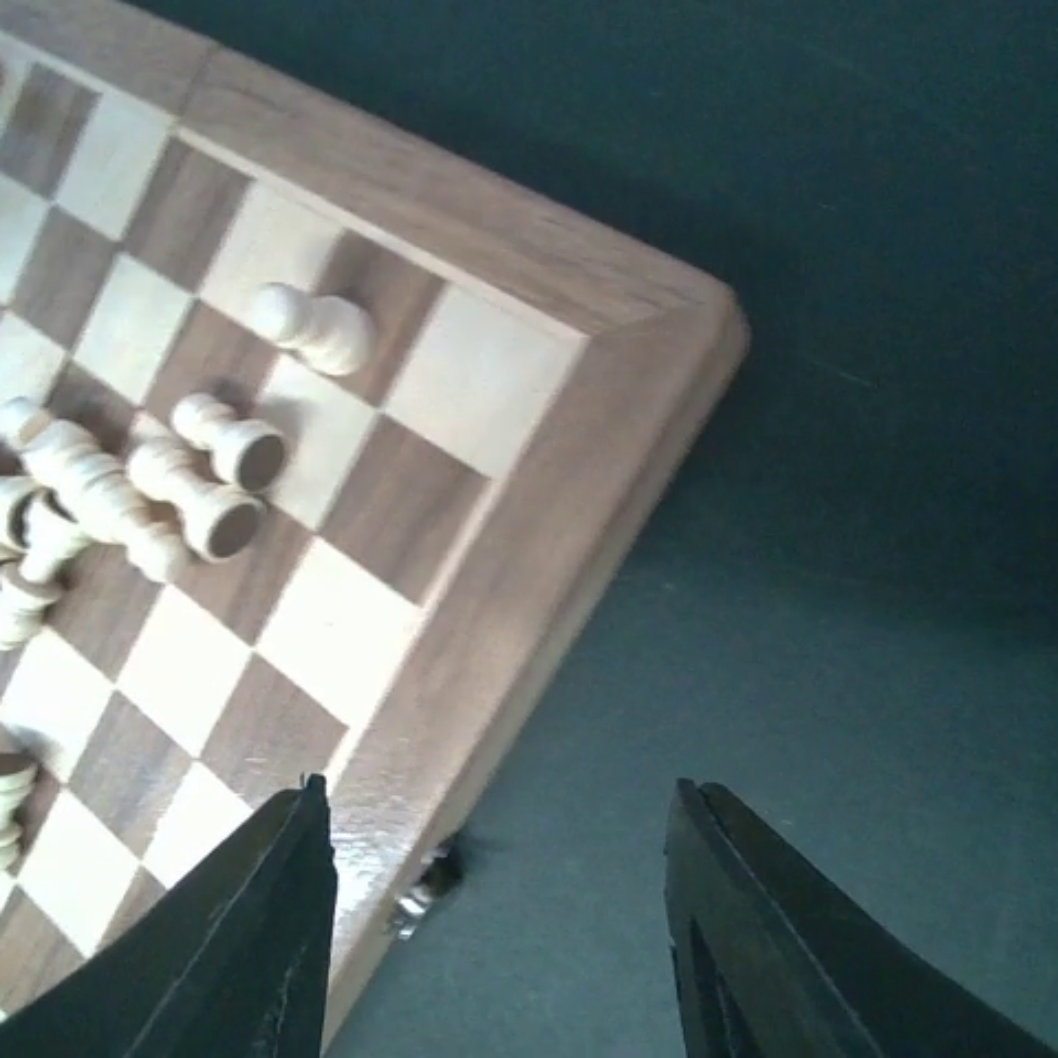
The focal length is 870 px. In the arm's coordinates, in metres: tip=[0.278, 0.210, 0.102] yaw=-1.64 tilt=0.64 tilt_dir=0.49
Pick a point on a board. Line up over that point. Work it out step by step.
Board: at (146, 175)
Spot straight below the gripper: (659, 720)
Gap right in the image ≈ -0.119 m
Gap up in the image ≈ 0.131 m
Image right, in the arm's axes = (cos(yaw), sin(yaw)) = (cos(-1.64), sin(-1.64)) = (-0.069, -0.998)
Image up, in the arm's axes = (-sin(yaw), cos(yaw)) = (0.998, -0.069)
Move = gap right * image right + gap up * image up = -0.119 * (-0.069, -0.998) + 0.131 * (0.998, -0.069) = (0.139, 0.110) m
Goal = tip + move = (0.278, 0.210) + (0.139, 0.110) = (0.417, 0.320) m
Distance to move = sqrt(0.139^2 + 0.110^2) = 0.177 m
Lined up already (within 0.02 m)? 0.177 >= 0.02, so no
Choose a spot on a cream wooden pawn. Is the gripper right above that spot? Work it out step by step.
Cream wooden pawn: at (329, 331)
Spot straight below the gripper: (659, 720)
Gap right in the image ≈ -0.058 m
Gap up in the image ≈ 0.080 m
Image right, in the arm's axes = (cos(yaw), sin(yaw)) = (cos(-1.64), sin(-1.64)) = (-0.069, -0.998)
Image up, in the arm's axes = (-sin(yaw), cos(yaw)) = (0.998, -0.069)
Move = gap right * image right + gap up * image up = -0.058 * (-0.069, -0.998) + 0.080 * (0.998, -0.069) = (0.084, 0.052) m
Goal = tip + move = (0.278, 0.210) + (0.084, 0.052) = (0.362, 0.262) m
Distance to move = sqrt(0.084^2 + 0.052^2) = 0.099 m
Lined up (within 0.02 m)? 0.099 >= 0.02, so no
